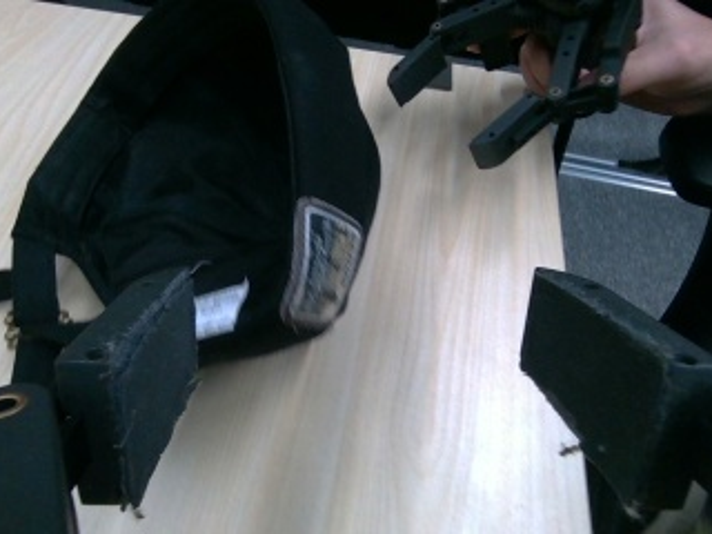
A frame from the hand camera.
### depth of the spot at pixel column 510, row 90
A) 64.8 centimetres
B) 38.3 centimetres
B)

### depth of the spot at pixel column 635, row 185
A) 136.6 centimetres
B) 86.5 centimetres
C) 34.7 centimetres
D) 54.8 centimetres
A)

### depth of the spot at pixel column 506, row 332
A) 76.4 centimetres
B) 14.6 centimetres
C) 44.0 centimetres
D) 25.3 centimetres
D)

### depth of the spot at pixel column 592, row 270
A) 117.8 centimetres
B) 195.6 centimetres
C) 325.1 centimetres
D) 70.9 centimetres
A)

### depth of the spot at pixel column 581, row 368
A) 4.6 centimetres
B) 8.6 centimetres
B)

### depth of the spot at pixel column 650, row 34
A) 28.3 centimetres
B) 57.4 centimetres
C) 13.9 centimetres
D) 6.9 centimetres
A)

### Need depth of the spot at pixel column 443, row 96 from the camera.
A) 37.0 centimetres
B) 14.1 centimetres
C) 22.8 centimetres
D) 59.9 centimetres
A)

